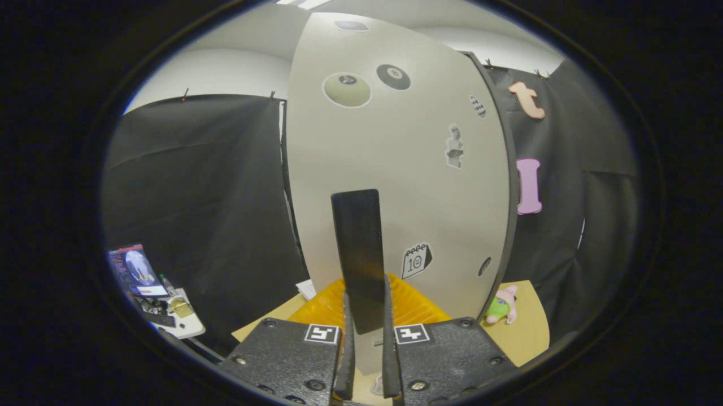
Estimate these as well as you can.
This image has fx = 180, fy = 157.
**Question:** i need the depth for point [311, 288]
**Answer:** 314 millimetres.

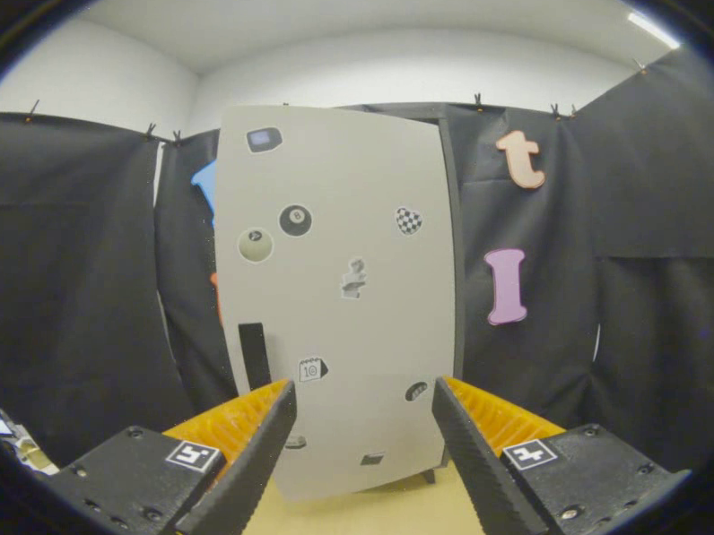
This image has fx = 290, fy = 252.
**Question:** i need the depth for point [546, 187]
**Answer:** 842 millimetres.

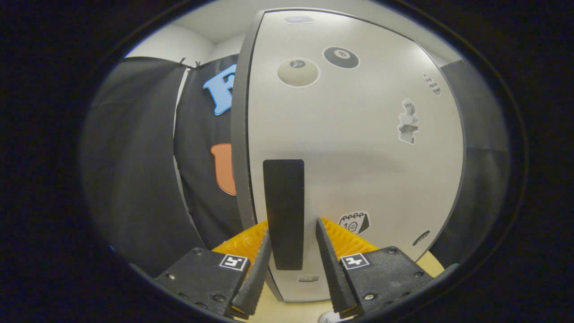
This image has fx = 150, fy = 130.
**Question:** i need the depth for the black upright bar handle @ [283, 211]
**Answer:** 126 millimetres.

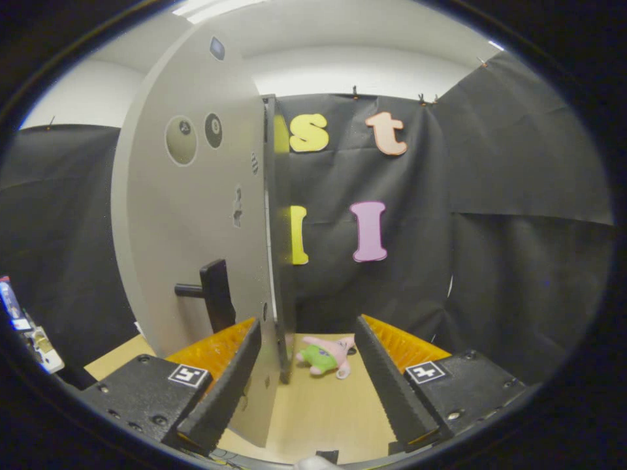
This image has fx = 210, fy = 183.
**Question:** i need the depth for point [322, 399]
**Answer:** 495 millimetres.

